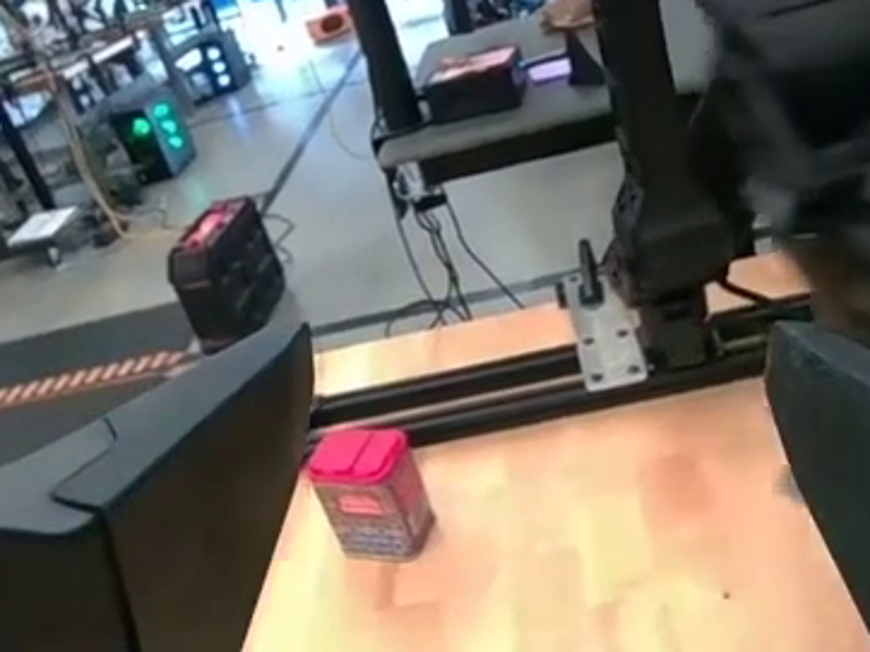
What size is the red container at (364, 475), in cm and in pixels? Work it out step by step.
Real size ≈ 9.5 cm
Opposite edges: (349, 432), (393, 559)
Size in the image = √((393 − 349)² + (559 − 432)²) = 134 px
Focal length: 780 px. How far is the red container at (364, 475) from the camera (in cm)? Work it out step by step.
Depth = focal length × real size ÷ size in the image = 780 × 9.5 ÷ 134 = 55.3 cm
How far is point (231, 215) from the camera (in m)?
2.868
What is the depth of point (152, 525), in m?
0.063
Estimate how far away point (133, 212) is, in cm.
435.6
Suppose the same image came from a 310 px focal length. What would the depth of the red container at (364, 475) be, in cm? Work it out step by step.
Depth = focal length × real size ÷ size in the image = 310 × 9.5 ÷ 134 = 22.0 cm
